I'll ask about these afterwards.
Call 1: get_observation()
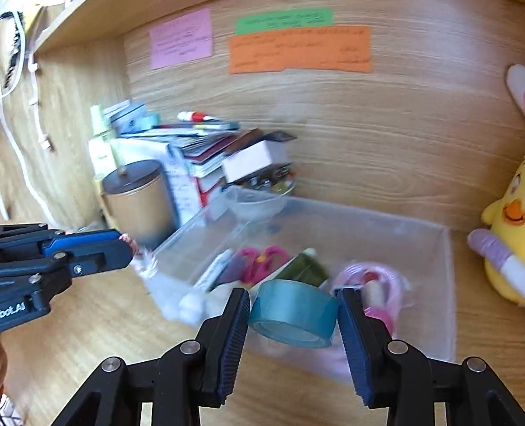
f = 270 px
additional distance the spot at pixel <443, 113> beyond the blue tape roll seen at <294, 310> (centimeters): 16.5
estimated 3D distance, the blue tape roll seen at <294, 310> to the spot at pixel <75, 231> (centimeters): 50.4
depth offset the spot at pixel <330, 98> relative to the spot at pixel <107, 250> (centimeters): 19.1
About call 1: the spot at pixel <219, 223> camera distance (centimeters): 32.1
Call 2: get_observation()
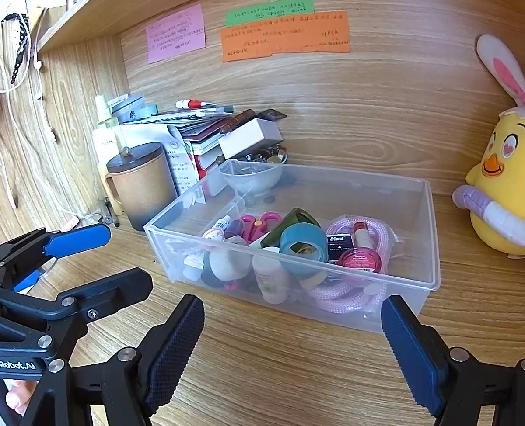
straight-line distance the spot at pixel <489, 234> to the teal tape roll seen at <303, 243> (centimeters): 21.0
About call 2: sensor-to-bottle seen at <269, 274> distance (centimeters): 20.7
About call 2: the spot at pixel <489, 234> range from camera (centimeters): 21.2
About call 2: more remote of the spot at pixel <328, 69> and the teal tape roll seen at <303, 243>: spot at pixel <328, 69>
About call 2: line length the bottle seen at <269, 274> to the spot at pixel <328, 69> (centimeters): 30.1
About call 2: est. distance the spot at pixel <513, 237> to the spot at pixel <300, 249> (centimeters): 20.4
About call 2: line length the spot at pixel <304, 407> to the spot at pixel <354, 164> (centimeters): 34.6
